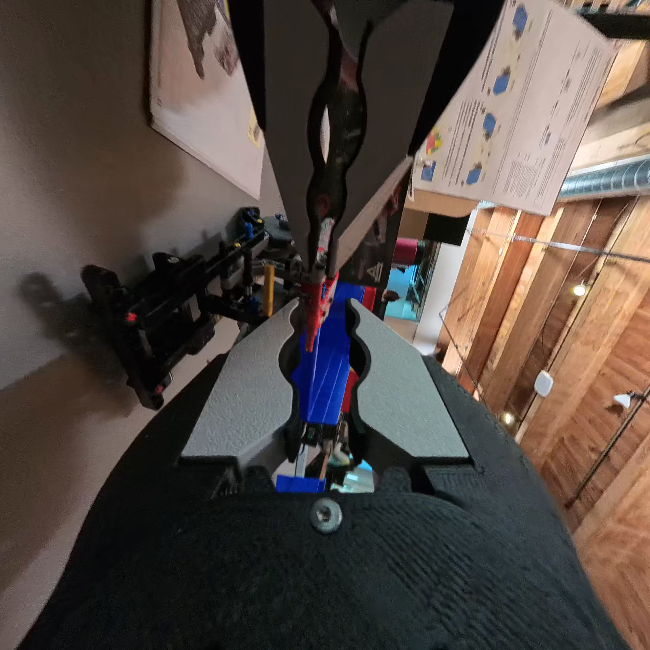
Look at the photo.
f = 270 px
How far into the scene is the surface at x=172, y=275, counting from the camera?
13.3 cm
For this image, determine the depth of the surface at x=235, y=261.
17.2 cm
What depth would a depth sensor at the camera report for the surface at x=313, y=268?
14.6 cm
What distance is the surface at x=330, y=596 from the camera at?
4.1 cm
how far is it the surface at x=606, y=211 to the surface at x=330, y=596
503.8 cm
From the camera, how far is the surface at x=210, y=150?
17.8 cm
